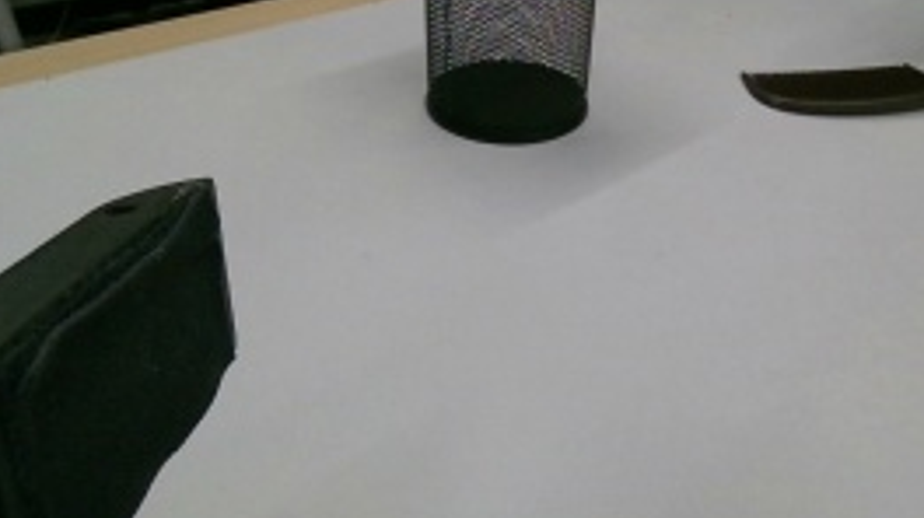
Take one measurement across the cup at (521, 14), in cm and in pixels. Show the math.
Physical span ≈ 7.4 cm
Opposite edges: (428, 14), (593, 14)
Span in the image = 593 - 428 = 165 px
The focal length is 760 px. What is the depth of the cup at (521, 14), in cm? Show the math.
Depth = focal length * physical span / span in the image = 760 * 7.4 / 165 = 34.1 cm
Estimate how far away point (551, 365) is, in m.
0.248
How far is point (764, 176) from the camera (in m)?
0.354
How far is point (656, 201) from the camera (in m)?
0.332
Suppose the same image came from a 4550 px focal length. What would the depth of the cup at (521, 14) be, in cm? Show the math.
Depth = focal length * physical span / span in the image = 4550 * 7.4 / 165 = 204.1 cm
